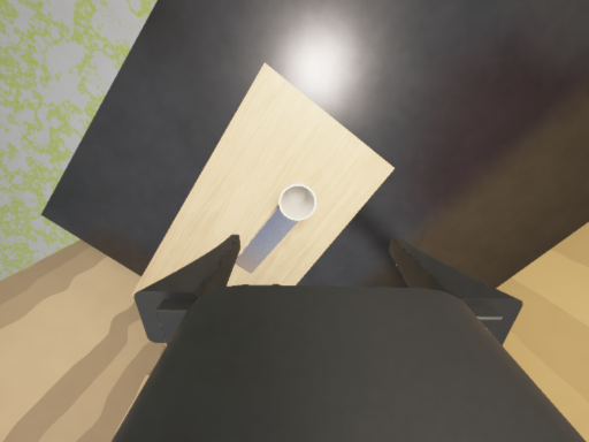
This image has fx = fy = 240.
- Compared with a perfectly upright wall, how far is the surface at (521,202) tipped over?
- 90 deg
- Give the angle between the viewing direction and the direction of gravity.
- 21 deg
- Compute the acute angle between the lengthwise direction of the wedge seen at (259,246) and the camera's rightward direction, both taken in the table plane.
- 53 deg
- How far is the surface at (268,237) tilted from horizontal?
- 11 deg
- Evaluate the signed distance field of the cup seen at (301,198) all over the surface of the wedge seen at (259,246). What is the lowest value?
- 0.014m
